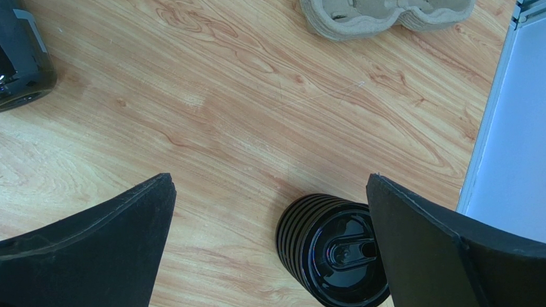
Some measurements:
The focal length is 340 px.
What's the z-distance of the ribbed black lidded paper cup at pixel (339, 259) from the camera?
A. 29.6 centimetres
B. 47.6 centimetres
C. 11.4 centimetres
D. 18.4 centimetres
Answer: A
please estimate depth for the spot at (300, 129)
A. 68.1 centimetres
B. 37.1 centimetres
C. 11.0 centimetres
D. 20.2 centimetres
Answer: B
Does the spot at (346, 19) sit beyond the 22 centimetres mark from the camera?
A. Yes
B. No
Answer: A
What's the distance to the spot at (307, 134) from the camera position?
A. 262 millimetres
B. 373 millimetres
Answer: B
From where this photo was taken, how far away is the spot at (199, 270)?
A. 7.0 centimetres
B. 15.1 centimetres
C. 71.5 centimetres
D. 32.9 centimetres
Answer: D
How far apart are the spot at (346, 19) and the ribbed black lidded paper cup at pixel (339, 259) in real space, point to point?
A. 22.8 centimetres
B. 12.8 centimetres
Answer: A
